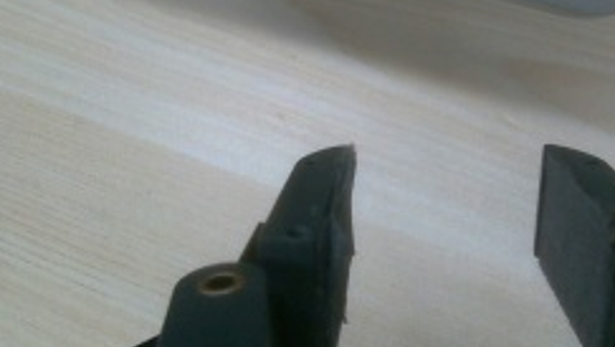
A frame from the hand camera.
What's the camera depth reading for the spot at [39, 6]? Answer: 23.2 centimetres.
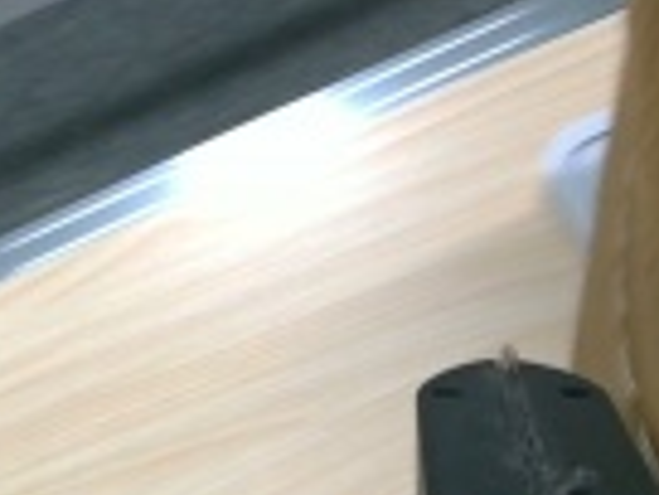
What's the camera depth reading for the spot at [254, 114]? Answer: 139.8 centimetres.
